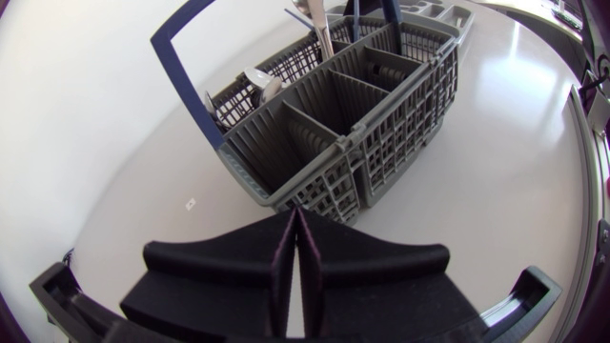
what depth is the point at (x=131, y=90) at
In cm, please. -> Around 44.9 centimeters
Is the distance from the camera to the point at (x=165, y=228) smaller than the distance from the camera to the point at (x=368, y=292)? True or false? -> False
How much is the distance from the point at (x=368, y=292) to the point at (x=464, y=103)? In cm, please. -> Around 30.9 centimeters
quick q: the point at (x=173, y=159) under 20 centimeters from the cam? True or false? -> False
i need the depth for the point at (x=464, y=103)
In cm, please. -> Around 22.9 centimeters
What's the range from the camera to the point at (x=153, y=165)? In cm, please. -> Around 41.2 centimeters
